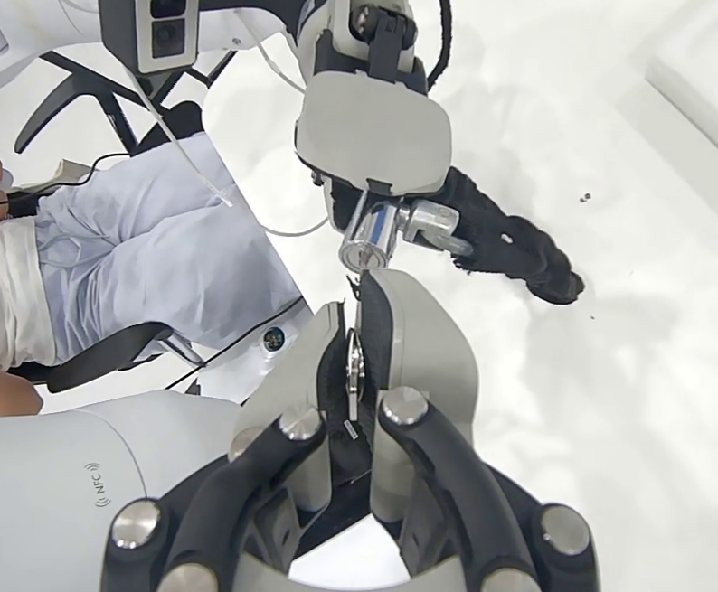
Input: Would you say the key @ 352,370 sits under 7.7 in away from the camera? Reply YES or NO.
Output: YES
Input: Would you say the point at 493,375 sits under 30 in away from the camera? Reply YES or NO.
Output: YES
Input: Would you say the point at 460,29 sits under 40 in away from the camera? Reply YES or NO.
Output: YES
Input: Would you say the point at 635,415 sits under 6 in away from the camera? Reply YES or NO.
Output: NO
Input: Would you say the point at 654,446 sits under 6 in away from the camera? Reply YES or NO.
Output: NO
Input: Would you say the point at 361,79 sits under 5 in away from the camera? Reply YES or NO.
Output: NO
